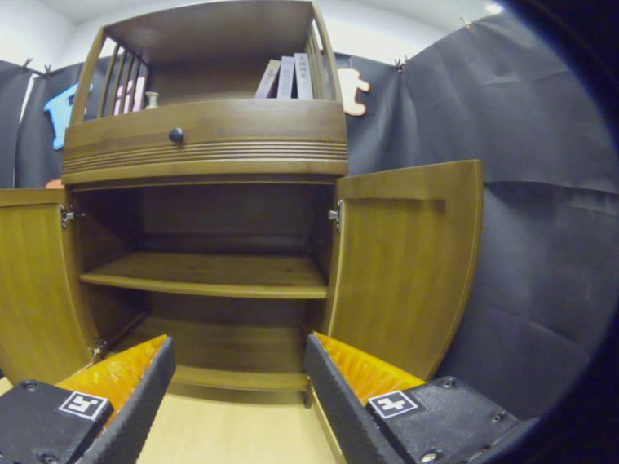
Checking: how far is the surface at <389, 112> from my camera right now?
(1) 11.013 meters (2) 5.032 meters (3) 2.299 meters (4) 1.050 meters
4
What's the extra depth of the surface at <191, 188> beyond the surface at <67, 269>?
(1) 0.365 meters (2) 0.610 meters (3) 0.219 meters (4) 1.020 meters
1
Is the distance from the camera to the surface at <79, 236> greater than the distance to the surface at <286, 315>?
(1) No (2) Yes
1
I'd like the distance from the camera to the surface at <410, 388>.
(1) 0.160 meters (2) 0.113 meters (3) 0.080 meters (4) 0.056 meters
3
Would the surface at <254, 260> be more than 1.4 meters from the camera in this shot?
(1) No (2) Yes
1
